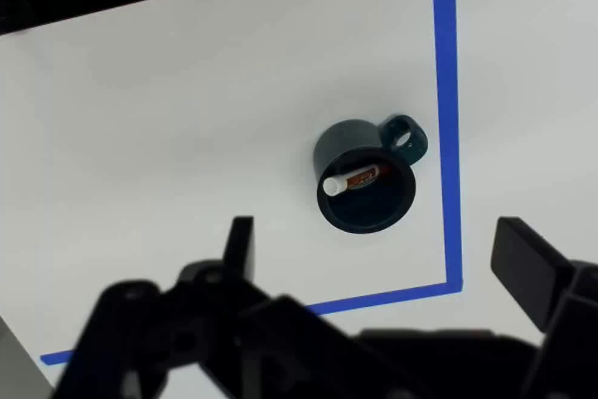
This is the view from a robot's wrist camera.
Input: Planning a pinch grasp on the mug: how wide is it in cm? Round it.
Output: About 10 cm.
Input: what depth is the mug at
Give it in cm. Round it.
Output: About 44 cm.
